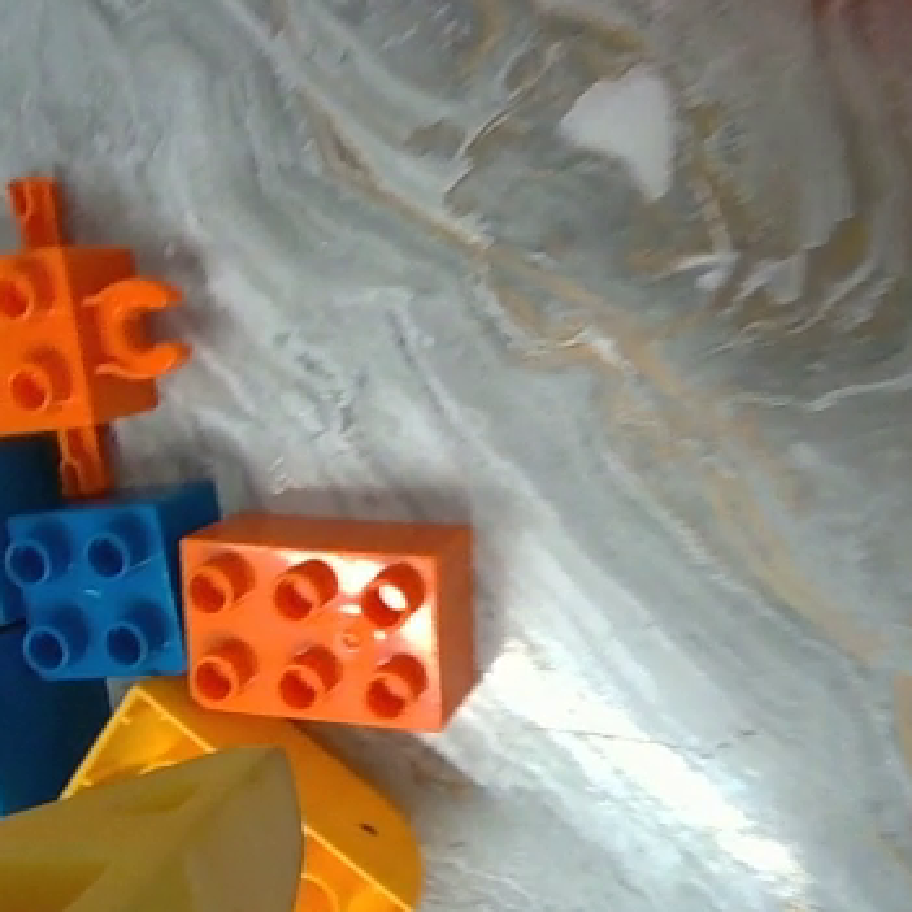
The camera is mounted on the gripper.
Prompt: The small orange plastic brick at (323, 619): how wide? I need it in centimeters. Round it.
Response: Roughly 3 centimetres

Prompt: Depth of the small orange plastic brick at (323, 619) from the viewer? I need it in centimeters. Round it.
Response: Roughly 17 centimetres

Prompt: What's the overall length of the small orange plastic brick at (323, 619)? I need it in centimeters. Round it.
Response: Roughly 5 centimetres

